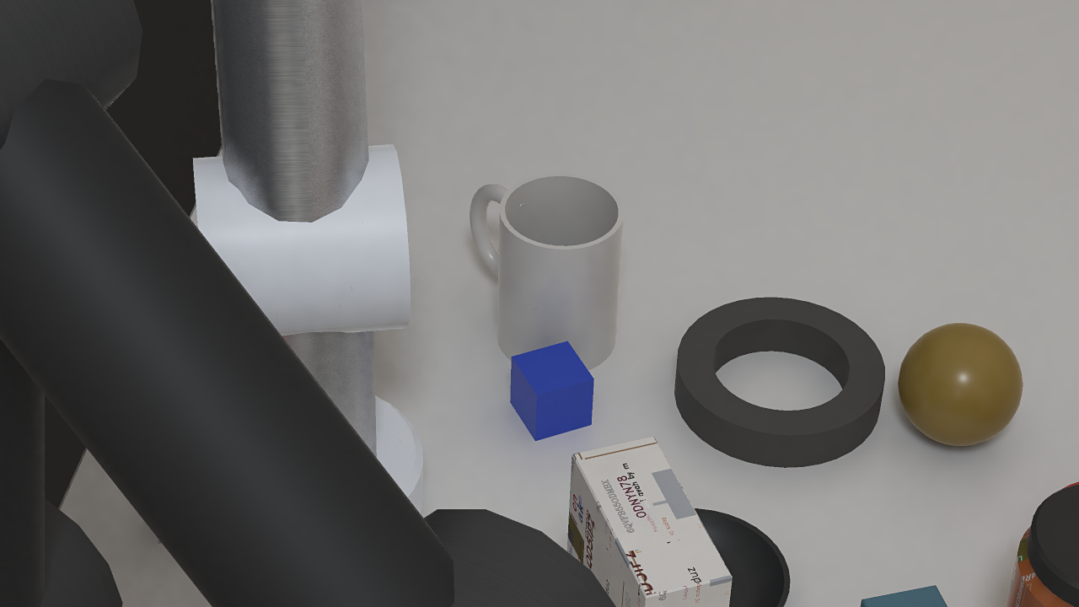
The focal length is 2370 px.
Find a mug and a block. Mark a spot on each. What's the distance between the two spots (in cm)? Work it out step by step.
Mug: pixel (553, 276), depth ~ 128.8 cm
Block: pixel (551, 390), depth ~ 127.4 cm
Gap in the image plane ~ 6.2 cm
Depth gap = 128.8 - 127.4 = 1.4 cm
Distance = sqrt(gap in the image plane**2 + depth gap**2) = sqrt(6.2**2 + 1.4**2) = 6.4 cm
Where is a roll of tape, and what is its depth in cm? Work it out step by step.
Location: (771, 427)
Edges: (676, 371), (881, 393)
Size in pixels = sqrt((881 - 676)**2 + (393 - 371)**2) = 206 px
Real size ~ 11.3 cm
Depth = focal length * real size / size in pixels = 2370 * 11.3 / 206 = 130.0 cm
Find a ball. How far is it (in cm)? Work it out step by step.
Location: (960, 384)
Edges: (916, 341), (1003, 428)
Size in pixels = sqrt((1003 - 916)**2 + (428 - 341)**2) = 123 px
Real size ~ 6.5 cm
Depth = focal length * real size / size in pixels = 2370 * 6.5 / 123 = 125.2 cm
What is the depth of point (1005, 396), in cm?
126.2
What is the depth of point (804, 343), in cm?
134.6
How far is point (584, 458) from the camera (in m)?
1.026
